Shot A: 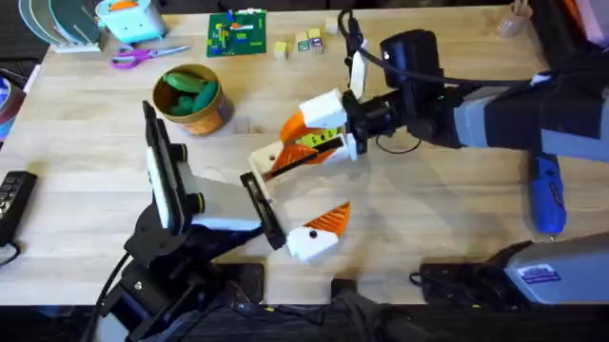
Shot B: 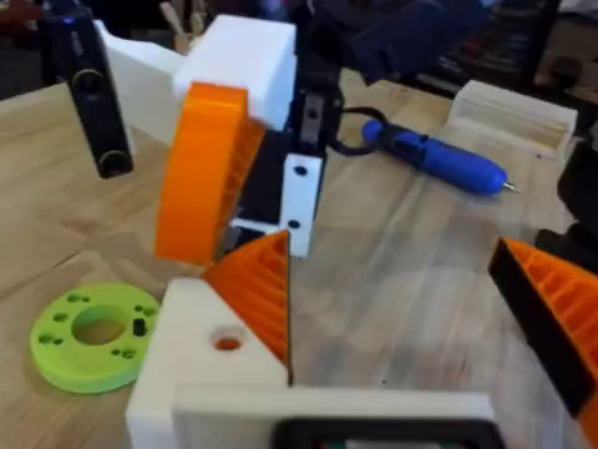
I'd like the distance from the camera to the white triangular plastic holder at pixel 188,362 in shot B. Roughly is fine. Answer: Around 11 centimeters.
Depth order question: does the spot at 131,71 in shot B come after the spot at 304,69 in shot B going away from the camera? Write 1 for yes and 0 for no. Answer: 1
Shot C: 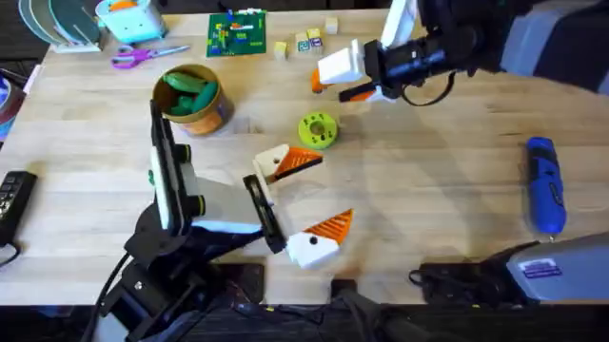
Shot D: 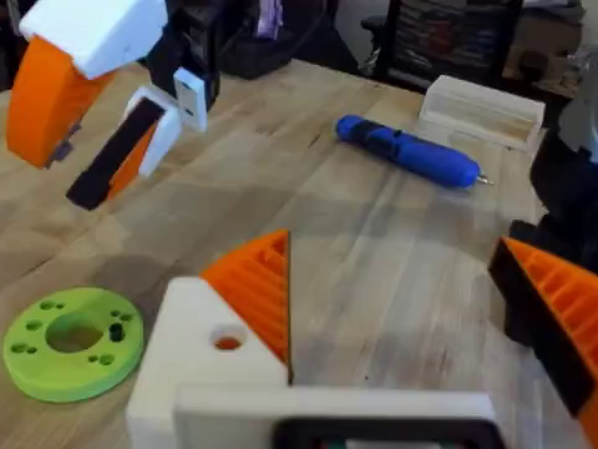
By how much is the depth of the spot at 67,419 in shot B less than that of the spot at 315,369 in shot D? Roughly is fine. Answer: 6 centimeters.
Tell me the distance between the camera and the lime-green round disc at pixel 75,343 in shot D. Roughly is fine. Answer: Around 31 centimeters.
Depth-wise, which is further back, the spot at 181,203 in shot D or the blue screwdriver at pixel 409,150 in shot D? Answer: The blue screwdriver at pixel 409,150 in shot D.
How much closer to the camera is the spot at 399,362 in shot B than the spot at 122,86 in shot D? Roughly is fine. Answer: 34 centimeters.
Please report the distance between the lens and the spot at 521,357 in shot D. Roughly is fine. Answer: Around 38 centimeters.
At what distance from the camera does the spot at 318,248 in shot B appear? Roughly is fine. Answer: Around 45 centimeters.
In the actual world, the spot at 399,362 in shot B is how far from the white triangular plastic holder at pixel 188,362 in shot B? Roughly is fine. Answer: Around 28 centimeters.
